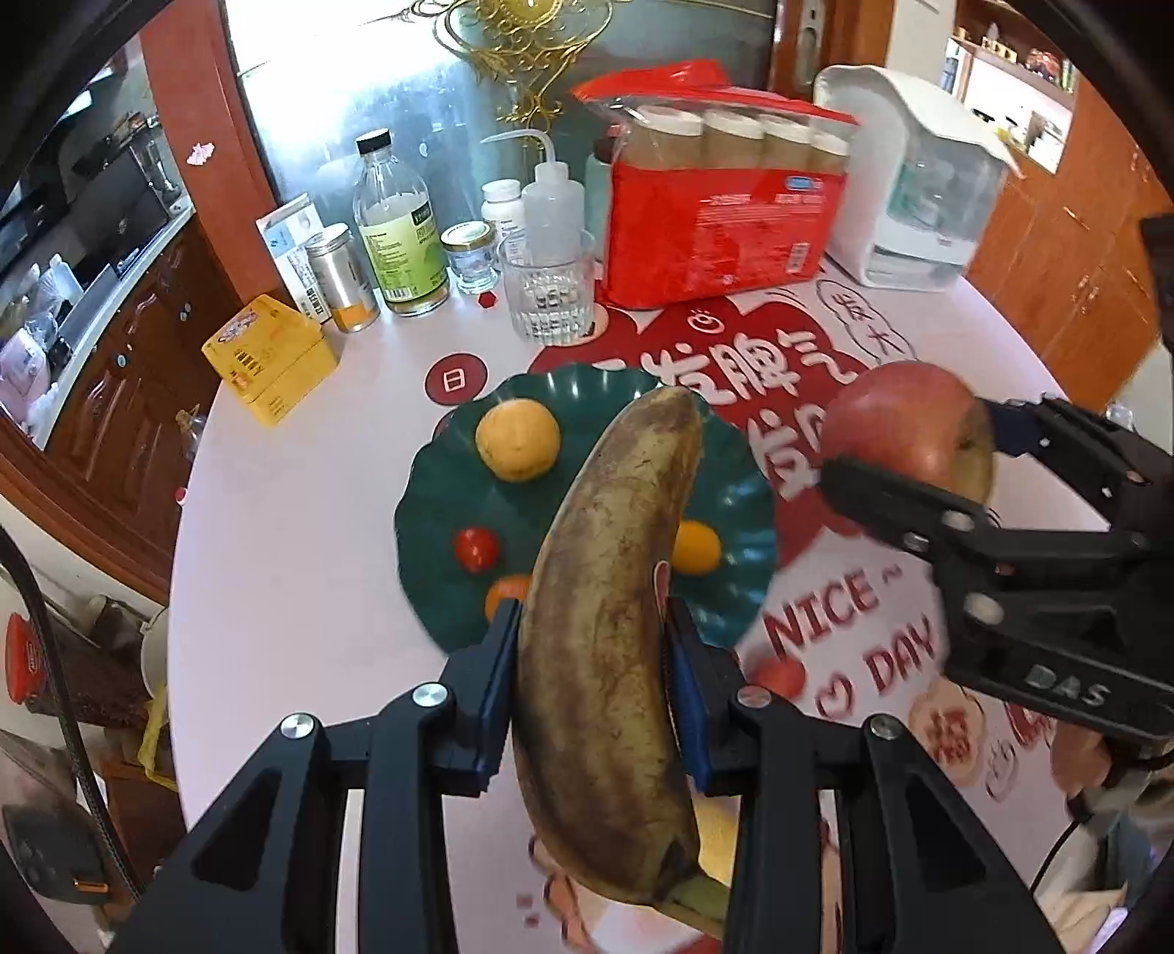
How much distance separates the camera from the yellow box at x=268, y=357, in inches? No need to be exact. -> 13 inches
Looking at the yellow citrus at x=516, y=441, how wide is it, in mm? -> 54 millimetres
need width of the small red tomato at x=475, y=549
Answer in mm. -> 29 millimetres
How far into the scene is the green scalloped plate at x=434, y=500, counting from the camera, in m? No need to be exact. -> 0.29 metres
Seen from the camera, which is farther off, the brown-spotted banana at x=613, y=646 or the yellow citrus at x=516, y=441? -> The yellow citrus
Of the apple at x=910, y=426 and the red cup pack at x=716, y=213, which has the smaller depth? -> The apple
